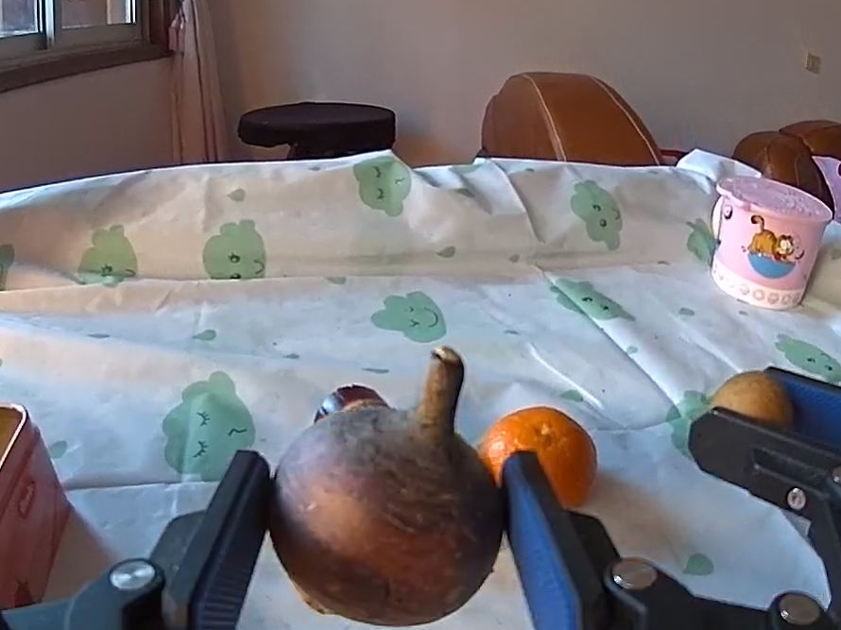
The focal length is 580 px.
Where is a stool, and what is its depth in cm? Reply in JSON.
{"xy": [318, 129], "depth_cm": 195.0}
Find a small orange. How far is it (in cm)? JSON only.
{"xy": [566, 449], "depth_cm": 20.2}
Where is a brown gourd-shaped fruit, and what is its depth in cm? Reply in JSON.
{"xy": [387, 518], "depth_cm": 9.7}
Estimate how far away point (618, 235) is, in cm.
44.2
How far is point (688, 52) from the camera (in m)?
2.134
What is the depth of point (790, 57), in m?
2.036
